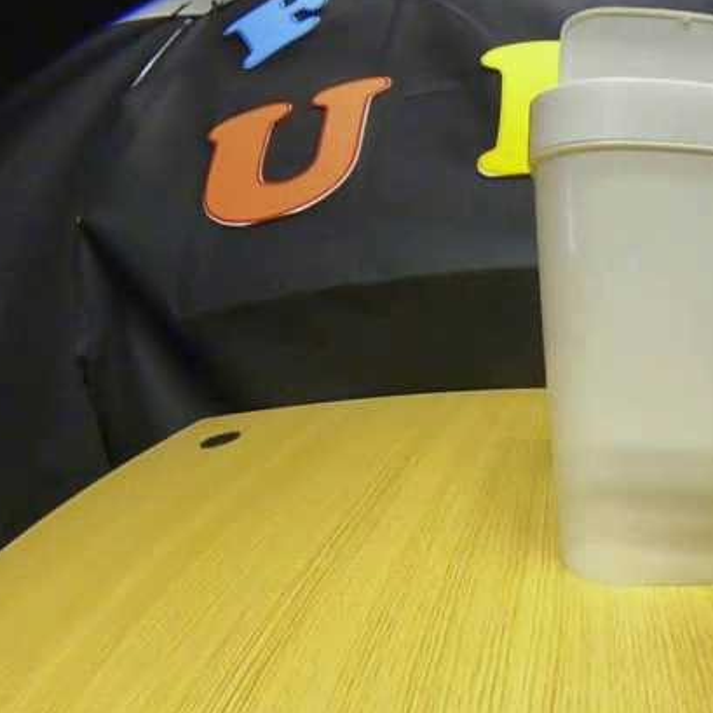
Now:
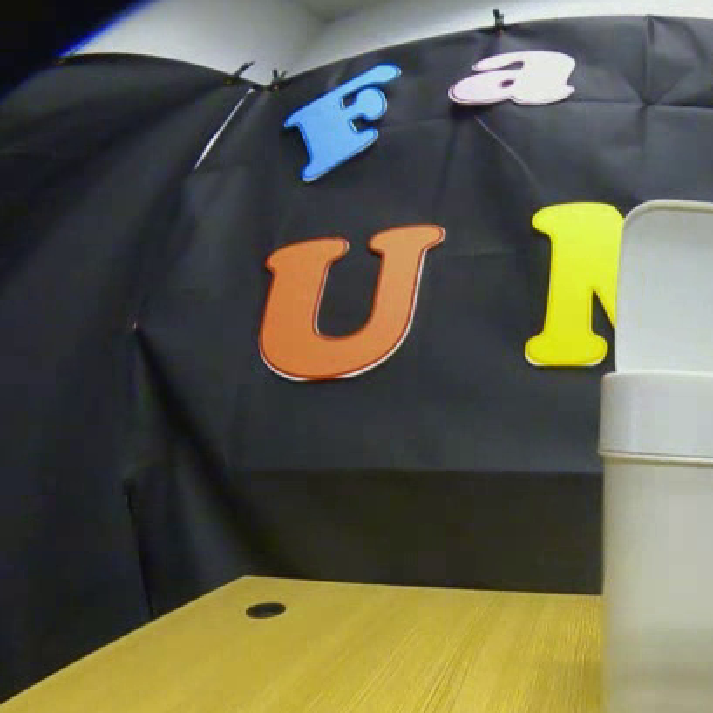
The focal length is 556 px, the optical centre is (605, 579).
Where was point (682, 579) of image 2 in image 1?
[630, 267]
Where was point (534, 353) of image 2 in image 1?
[486, 165]
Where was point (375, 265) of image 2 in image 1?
[319, 117]
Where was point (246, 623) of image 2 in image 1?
[200, 454]
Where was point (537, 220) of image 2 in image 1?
[486, 59]
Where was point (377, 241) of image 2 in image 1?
[320, 98]
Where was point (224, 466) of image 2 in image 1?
[173, 322]
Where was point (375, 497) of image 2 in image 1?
[327, 321]
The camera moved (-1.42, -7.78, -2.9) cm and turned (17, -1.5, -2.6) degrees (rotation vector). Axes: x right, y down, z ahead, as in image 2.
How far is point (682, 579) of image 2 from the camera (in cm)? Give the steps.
Same point in image 1: (630, 267)
Lens distortion: too large to triangulate
Depth by eye ≈ 24.9 cm
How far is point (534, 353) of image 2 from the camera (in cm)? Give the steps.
Same point in image 1: (486, 165)
Lens distortion: too large to triangulate
Depth by eye ≈ 66.8 cm
